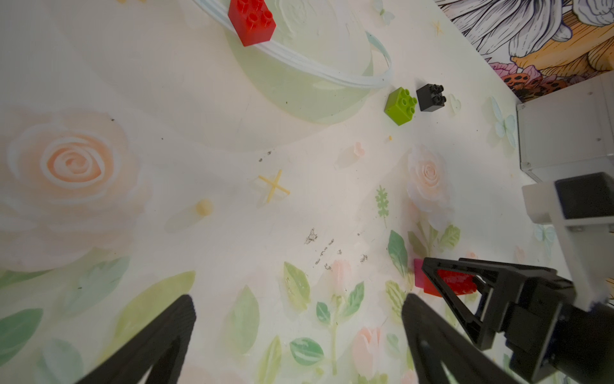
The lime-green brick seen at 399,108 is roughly 4.2 centimetres across.
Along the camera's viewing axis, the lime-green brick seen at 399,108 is 28.0 centimetres out.
